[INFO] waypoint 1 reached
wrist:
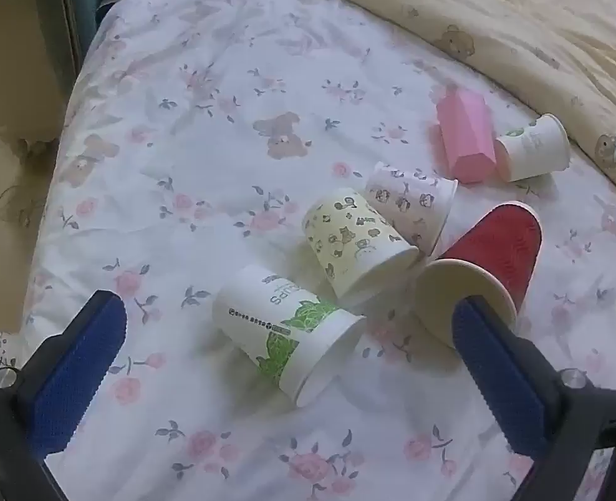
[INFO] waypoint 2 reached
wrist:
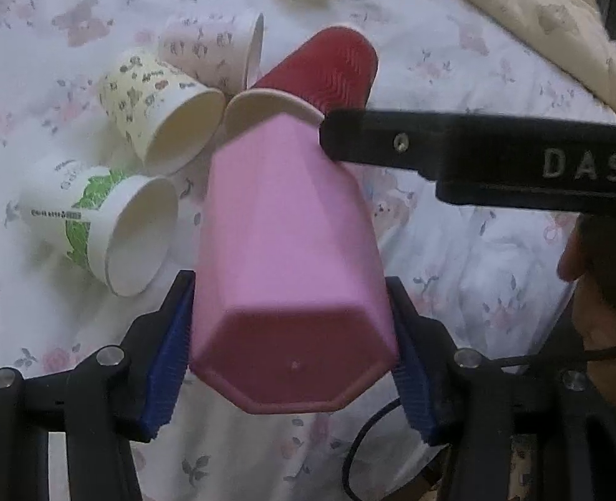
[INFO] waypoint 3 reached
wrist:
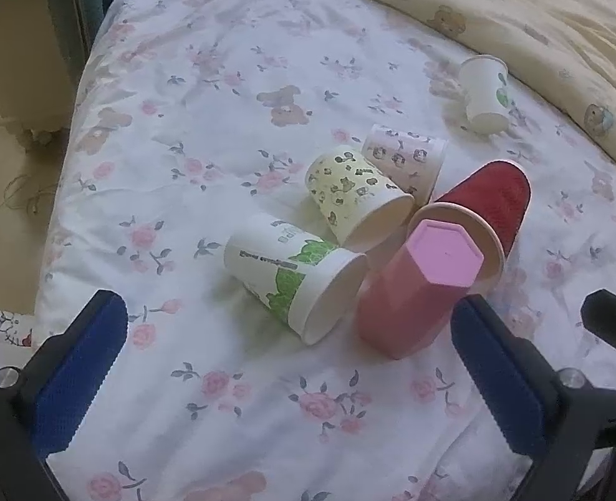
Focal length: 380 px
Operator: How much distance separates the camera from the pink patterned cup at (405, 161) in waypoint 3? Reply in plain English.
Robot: The pink patterned cup at (405, 161) in waypoint 3 sits about 0.315m away.
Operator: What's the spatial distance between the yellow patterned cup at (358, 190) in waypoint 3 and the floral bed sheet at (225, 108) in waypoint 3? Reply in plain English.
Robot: That's roughly 0.194m.
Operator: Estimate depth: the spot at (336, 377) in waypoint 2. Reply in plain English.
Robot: Roughly 0.098m from the viewpoint.
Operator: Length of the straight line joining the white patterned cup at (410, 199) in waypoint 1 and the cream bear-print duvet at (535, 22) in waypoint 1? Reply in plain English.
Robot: Close to 0.565m.
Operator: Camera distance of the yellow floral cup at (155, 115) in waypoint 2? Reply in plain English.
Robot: The depth is 0.199m.
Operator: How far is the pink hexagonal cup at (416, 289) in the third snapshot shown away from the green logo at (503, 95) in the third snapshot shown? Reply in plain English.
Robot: Around 0.321m, point to point.
